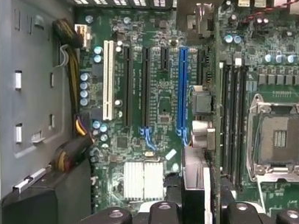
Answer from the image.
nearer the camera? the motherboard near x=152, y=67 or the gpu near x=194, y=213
The gpu
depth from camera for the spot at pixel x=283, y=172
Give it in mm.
323mm
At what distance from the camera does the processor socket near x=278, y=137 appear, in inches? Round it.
13in
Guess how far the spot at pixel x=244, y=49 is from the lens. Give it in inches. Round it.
13in
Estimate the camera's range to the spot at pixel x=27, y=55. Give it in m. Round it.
0.23m
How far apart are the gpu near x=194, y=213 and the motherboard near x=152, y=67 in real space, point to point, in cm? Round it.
23cm
